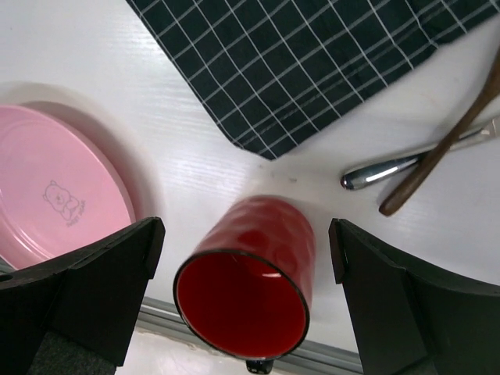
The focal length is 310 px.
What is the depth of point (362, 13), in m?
0.174
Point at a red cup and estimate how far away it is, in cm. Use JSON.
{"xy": [243, 305], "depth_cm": 23.7}
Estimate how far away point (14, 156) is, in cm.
29.8
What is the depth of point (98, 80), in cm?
24.4
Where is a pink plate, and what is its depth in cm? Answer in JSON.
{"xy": [55, 188], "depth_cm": 30.0}
